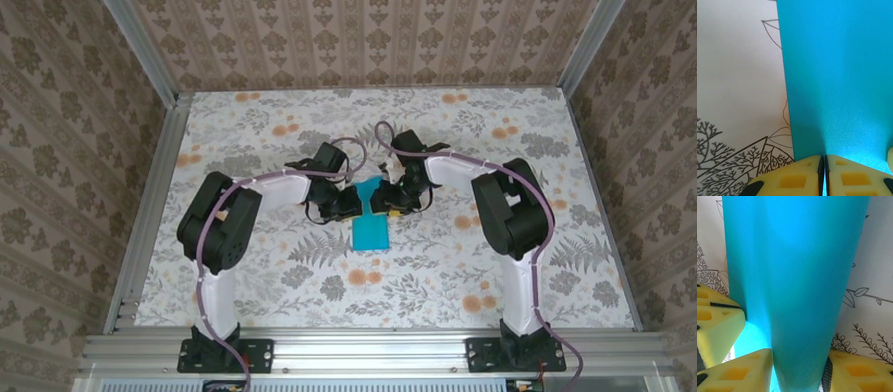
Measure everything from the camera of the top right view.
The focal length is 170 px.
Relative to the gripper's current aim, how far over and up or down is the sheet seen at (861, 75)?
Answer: right by 1.8 centimetres; up by 4.8 centimetres
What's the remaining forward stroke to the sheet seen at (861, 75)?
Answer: 0.8 centimetres
